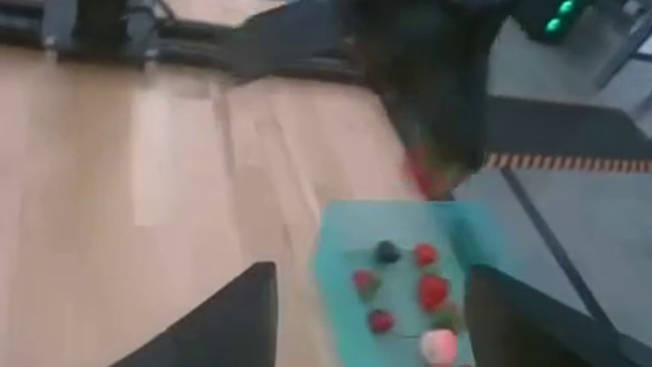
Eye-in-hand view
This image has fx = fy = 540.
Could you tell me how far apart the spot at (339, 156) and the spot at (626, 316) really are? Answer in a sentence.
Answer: Measured in 3D, the distance from the spot at (339, 156) to the spot at (626, 316) is 67.8 in.
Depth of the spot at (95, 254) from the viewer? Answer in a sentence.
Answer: From where the picture was taken, the spot at (95, 254) is about 17.4 in away.
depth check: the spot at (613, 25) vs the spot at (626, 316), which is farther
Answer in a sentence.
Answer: Comparing the spot at (613, 25) with the spot at (626, 316), the object at greater depth is the spot at (613, 25).
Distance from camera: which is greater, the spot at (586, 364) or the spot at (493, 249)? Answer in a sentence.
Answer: In terms of distance to the camera, between the spot at (586, 364) and the spot at (493, 249) the larger belongs to the spot at (493, 249).
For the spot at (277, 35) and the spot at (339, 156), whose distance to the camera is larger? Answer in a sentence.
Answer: Of the spot at (277, 35) and the spot at (339, 156), the camera is farther from the spot at (339, 156).
